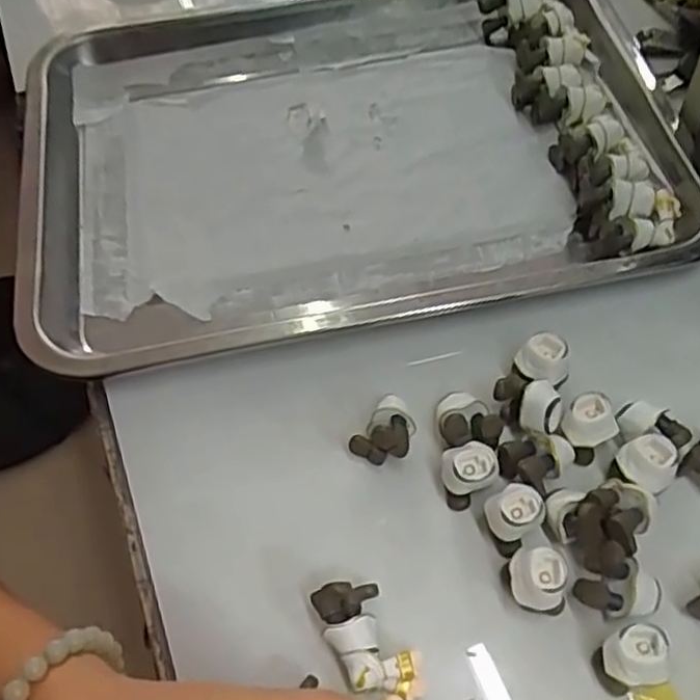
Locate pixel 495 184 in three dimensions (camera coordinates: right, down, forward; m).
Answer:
(0.080, -0.090, 0.399)

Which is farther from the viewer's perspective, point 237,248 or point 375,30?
point 375,30

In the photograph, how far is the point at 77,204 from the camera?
41.8 centimetres

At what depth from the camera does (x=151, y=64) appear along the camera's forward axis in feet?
1.557

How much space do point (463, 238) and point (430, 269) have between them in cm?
2.6

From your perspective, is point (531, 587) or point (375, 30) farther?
point (375, 30)

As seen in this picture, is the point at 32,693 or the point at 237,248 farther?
the point at 237,248

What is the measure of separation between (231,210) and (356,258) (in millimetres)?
83

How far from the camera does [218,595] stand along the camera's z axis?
291 millimetres

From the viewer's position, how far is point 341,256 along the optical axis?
0.380 m

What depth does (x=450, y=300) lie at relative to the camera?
336 mm

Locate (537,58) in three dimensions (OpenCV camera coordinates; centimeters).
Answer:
(11.0, -17.0, 43.1)

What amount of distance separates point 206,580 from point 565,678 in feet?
0.478

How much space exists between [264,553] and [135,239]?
0.194 meters

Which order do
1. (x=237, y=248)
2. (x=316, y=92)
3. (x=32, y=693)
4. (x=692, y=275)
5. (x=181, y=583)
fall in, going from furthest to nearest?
(x=316, y=92)
(x=237, y=248)
(x=692, y=275)
(x=181, y=583)
(x=32, y=693)

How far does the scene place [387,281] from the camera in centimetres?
36.9

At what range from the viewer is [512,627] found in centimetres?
27.5

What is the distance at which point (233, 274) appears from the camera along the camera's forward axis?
381mm

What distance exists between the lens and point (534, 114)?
1.379ft

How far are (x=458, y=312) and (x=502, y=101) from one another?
16.1cm

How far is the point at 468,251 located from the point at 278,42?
0.203m

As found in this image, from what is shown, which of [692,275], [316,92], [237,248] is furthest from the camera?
[316,92]

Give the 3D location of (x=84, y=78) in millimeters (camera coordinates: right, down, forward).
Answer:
(-167, -171, 483)
